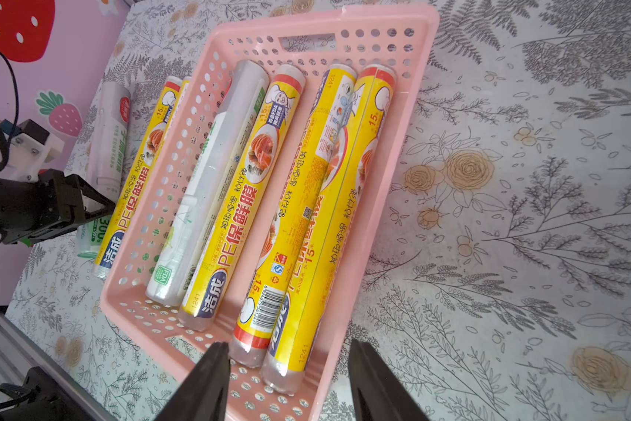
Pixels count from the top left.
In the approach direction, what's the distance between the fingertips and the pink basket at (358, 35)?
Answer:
22.9 centimetres
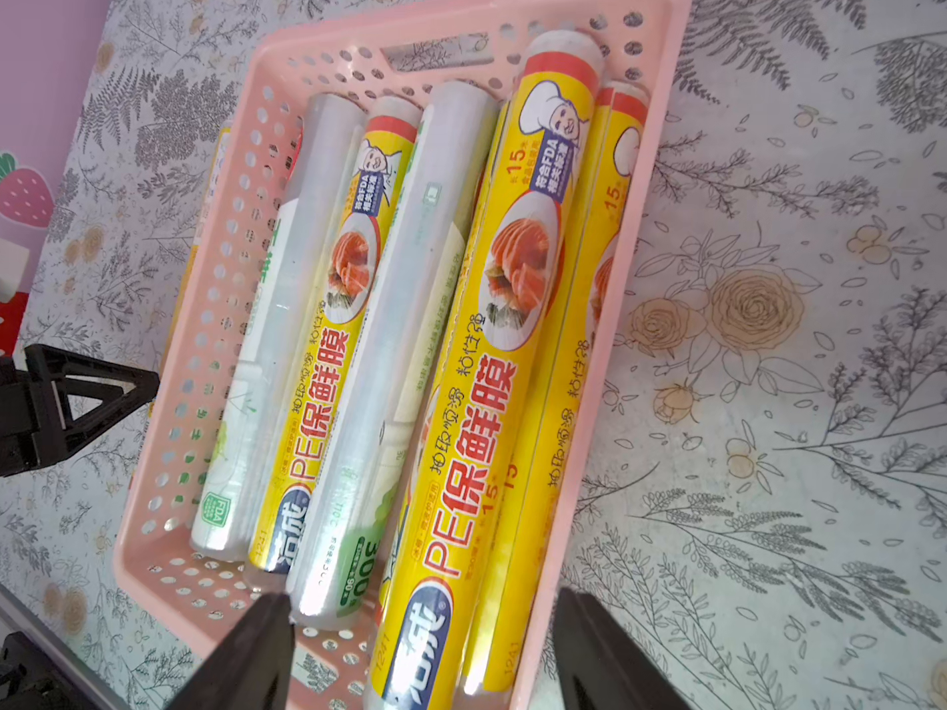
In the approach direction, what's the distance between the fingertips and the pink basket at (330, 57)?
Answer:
27.1 centimetres
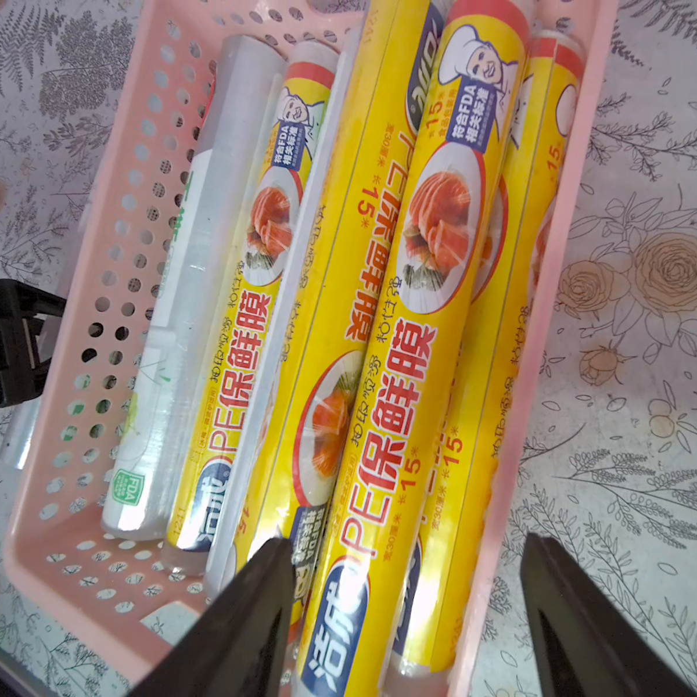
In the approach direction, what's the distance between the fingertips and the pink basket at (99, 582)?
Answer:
7.5 centimetres
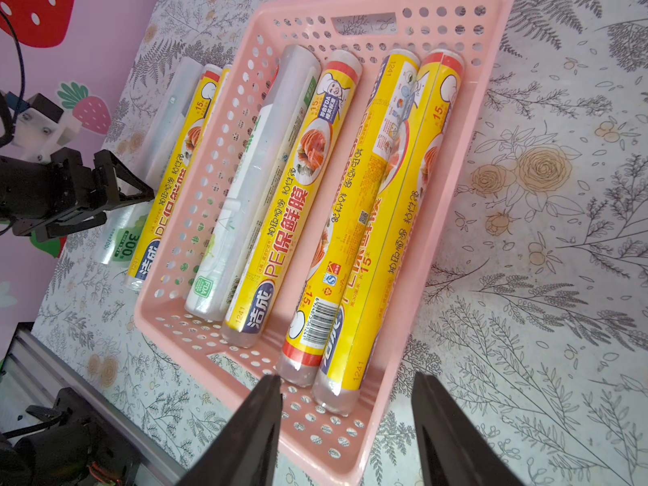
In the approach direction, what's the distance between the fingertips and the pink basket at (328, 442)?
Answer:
4.6 centimetres
